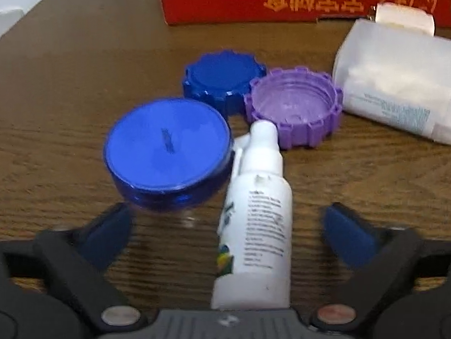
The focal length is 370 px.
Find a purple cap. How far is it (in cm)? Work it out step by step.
Location: (301, 101)
Endpoints: (246, 111), (341, 104)
Span in the image = sqrt((341 - 246)^2 + (111 - 104)^2) = 95 px
True span: about 5.1 cm
Distance from the camera = focal length * true span / span in the image = 370 * 5.1 / 95 = 19.9 cm
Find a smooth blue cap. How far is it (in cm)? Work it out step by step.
Location: (167, 154)
Endpoints: (107, 166), (232, 141)
Span in the image = sqrt((232 - 107)^2 + (166 - 141)^2) = 127 px
True span: about 6.2 cm
Distance from the camera = focal length * true span / span in the image = 370 * 6.2 / 127 = 18.1 cm
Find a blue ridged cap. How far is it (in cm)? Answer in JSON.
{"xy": [219, 78], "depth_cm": 22.0}
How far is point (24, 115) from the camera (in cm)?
23.6
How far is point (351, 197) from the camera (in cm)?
17.0
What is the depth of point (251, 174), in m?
0.15
